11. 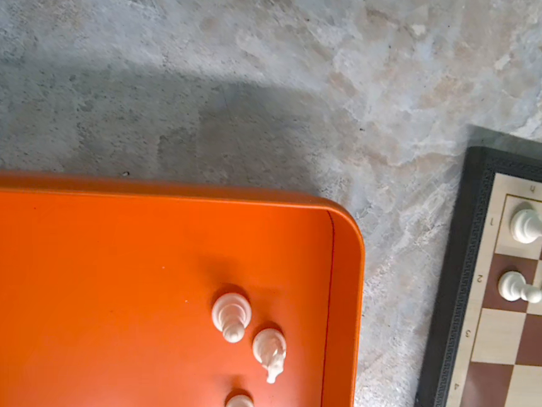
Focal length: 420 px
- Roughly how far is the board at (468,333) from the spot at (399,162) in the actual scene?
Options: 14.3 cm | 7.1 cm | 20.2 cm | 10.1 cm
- 10.1 cm
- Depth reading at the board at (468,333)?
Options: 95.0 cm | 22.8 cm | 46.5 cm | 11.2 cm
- 22.8 cm
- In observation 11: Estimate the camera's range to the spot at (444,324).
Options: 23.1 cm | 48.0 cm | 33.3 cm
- 23.1 cm
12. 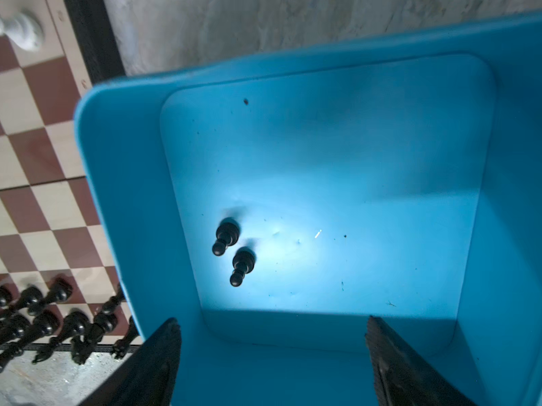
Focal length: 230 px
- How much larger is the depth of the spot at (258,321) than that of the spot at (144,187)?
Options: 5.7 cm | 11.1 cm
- 5.7 cm
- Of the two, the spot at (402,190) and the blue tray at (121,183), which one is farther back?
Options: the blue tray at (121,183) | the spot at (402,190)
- the spot at (402,190)
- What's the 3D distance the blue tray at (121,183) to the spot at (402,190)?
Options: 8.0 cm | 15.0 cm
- 15.0 cm
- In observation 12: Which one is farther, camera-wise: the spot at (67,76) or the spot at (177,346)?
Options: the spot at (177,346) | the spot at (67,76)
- the spot at (67,76)
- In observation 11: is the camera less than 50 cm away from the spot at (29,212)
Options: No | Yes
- Yes
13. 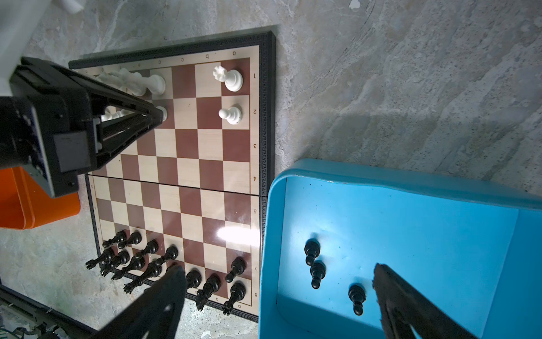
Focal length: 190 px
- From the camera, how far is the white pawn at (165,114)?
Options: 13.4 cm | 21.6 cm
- 21.6 cm
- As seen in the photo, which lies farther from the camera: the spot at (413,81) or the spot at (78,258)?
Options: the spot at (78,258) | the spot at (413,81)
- the spot at (78,258)
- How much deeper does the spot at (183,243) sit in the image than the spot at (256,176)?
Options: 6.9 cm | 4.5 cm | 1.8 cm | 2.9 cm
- 4.5 cm
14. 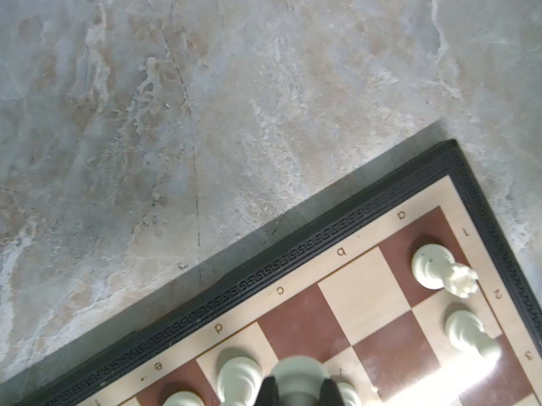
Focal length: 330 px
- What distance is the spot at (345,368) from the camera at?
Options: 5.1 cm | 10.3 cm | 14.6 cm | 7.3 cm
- 14.6 cm
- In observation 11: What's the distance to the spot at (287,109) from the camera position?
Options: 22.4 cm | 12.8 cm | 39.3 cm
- 22.4 cm
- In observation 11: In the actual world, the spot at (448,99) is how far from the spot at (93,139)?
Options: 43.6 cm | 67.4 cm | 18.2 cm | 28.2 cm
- 18.2 cm
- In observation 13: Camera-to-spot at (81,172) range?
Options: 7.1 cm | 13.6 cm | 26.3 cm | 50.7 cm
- 13.6 cm
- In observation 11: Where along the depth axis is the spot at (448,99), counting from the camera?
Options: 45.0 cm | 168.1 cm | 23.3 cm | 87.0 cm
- 23.3 cm
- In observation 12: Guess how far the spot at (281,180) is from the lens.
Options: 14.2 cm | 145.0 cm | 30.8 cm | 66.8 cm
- 14.2 cm
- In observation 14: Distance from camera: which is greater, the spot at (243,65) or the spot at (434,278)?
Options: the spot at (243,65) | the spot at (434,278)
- the spot at (243,65)
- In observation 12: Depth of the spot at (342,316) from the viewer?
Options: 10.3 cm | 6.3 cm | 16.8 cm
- 16.8 cm
